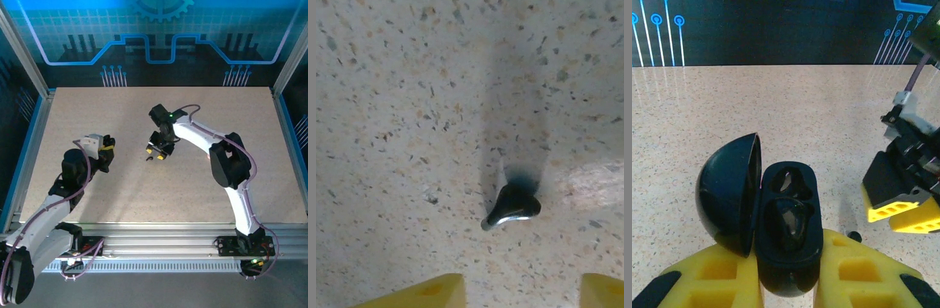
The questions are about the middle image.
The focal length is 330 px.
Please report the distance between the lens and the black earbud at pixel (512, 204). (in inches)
4.8 inches
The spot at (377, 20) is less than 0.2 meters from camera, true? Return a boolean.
True
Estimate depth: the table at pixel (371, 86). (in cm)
13.3 centimeters
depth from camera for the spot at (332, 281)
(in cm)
25.1 centimeters
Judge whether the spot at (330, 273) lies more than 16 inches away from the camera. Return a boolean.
False
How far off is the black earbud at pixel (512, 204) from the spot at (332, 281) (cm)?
18.7 centimeters
